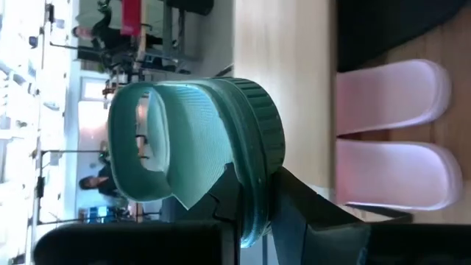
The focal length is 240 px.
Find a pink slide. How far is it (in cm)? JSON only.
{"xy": [393, 96], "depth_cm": 28.7}
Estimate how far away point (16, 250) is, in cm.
335.2
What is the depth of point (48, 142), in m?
3.45
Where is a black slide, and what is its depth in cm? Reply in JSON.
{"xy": [378, 23], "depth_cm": 30.4}
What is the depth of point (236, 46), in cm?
38.5
